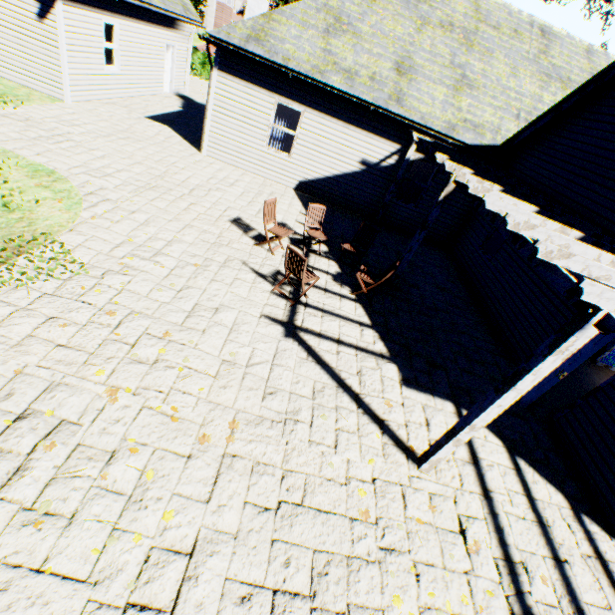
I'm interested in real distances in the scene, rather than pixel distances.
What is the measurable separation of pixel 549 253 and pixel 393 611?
3.98 meters

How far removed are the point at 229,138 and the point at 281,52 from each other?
3.06m

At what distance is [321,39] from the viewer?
33.3 ft

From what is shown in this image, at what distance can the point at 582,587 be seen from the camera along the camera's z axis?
4.01 metres

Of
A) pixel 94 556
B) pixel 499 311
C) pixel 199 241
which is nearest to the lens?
pixel 94 556

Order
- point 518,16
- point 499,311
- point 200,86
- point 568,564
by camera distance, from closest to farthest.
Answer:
point 568,564 < point 499,311 < point 518,16 < point 200,86

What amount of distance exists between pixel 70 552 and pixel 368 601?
2796mm

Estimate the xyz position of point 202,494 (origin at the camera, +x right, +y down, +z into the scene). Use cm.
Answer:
(-112, 200, 339)

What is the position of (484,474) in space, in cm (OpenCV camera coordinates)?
(268, 253, 483)

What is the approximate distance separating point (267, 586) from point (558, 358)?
11.6 ft

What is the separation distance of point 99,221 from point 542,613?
358 inches

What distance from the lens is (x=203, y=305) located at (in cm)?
562

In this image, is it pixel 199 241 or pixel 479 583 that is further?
pixel 199 241

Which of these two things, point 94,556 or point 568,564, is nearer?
point 94,556

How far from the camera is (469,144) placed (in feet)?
34.0

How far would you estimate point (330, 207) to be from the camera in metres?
11.8

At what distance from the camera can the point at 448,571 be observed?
362 cm

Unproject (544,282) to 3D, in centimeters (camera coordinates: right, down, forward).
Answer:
(558, -58, 754)

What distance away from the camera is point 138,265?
5.84 m

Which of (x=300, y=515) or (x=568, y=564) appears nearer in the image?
(x=300, y=515)

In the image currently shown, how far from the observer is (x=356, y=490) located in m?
3.98

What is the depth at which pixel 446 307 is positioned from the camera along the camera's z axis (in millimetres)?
8700

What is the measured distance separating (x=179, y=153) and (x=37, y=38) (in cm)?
543
